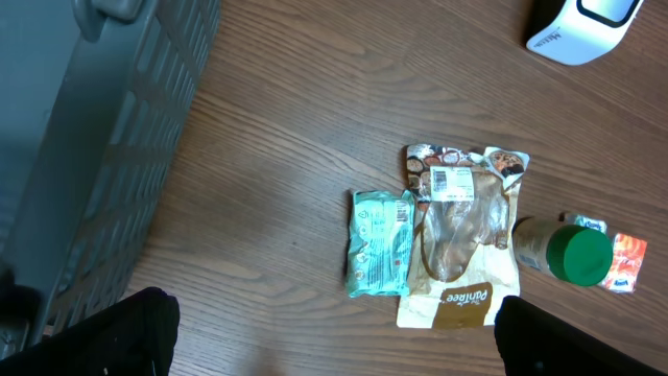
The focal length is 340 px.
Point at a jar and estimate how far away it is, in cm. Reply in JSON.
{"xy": [565, 250], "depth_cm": 36.4}
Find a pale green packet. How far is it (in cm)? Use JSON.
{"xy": [383, 212], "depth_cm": 38.3}
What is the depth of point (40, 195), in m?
0.131
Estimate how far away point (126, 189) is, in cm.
20.1
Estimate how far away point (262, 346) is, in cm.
38.9
